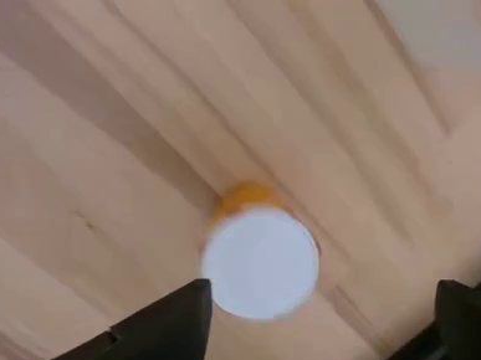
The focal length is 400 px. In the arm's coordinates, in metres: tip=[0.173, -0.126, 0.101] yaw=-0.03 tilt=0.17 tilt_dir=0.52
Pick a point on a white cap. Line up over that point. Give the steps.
White cap: at (261, 250)
Where the gripper would land: (299, 236)
Gap right in the picture ≈ -0.015 m
Gap up in the picture ≈ -0.005 m
Picture right, in the arm's axes = (cos(yaw), sin(yaw)) = (cos(-0.03), sin(-0.03)) = (1.000, -0.030)
Picture up, in the arm's axes = (-sin(yaw), cos(yaw)) = (0.030, 1.000)
Move = gap right × picture right + gap up × picture up = -0.015 × (1.000, -0.030) + (-0.005) × (0.030, 1.000) = (-0.015, -0.005) m
New position = tip + move = (0.173, -0.126) + (-0.015, -0.005) = (0.158, -0.131) m
Length of the move = √((-0.015)² + (-0.005)²) = 0.016 m
Lined up before the move (within 0.02 m)? 0.016 < 0.02, so yes
